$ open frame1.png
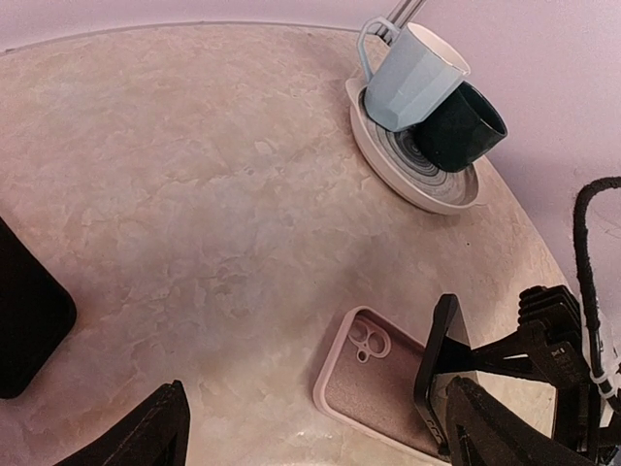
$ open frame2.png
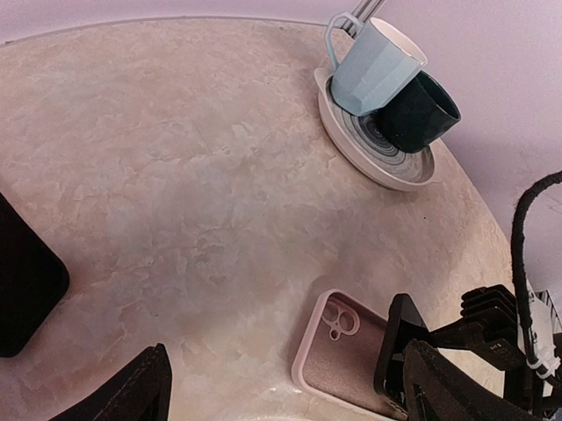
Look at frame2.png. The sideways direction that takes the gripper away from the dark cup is left.
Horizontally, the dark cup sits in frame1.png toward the right.
